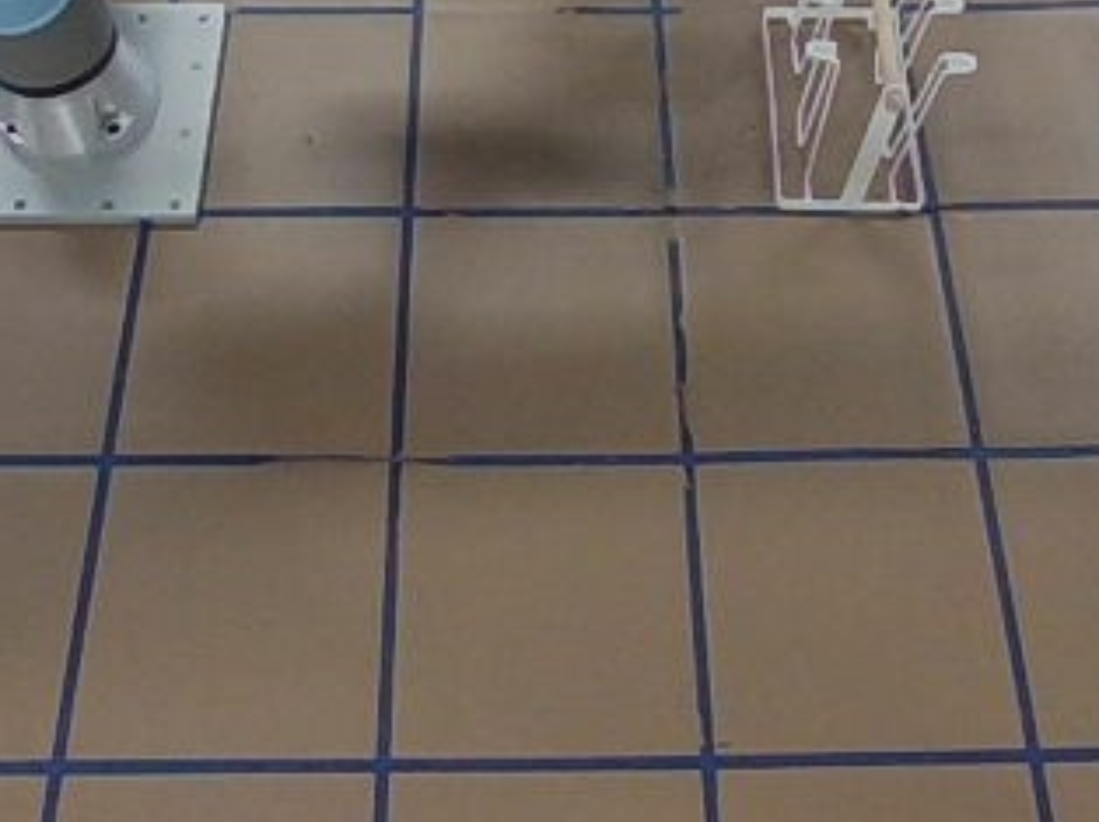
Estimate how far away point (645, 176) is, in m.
1.192
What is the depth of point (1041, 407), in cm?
107.5
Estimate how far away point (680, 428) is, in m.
1.070
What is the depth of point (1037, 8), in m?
1.287
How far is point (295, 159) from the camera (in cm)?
121.1
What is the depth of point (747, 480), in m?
1.049
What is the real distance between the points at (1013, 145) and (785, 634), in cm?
52.2
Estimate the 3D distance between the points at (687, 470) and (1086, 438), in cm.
32.8
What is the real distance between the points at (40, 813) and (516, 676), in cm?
35.5
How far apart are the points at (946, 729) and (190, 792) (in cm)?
55.2
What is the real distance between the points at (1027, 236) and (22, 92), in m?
0.908
